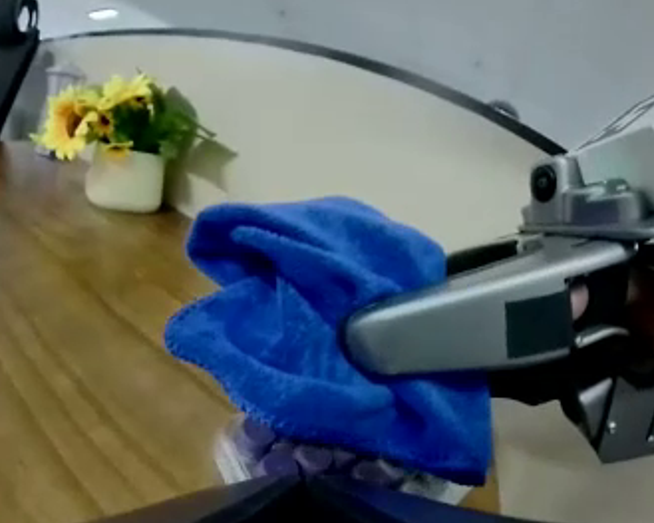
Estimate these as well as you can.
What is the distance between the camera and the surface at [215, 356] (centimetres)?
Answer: That's 9.8 cm.
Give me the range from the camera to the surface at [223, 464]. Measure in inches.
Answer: Depth: 4.6 in.
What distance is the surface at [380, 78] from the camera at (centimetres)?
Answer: Approximately 33.0 cm.
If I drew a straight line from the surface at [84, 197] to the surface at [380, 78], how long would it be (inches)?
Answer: Roughly 15.9 in in a straight line.
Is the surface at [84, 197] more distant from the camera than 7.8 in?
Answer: Yep
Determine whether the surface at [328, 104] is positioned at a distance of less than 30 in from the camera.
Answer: Yep
